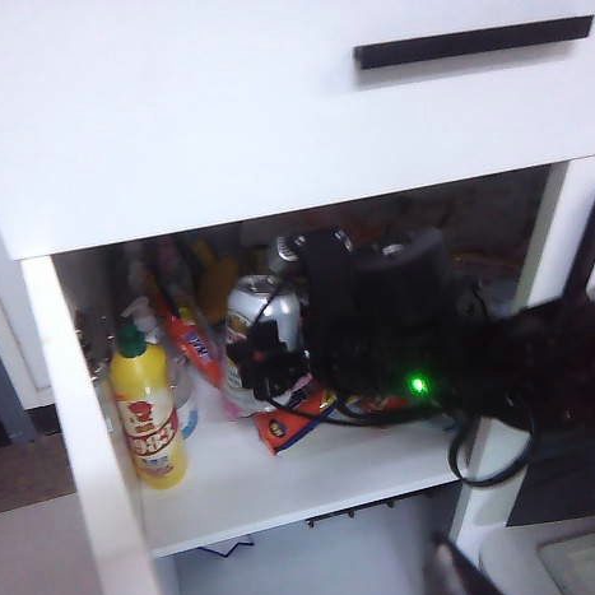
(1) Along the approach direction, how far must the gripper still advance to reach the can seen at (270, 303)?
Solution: 0.334 m
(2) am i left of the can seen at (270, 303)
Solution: yep
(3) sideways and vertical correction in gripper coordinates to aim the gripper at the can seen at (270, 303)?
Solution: right by 0.023 m, down by 0.138 m
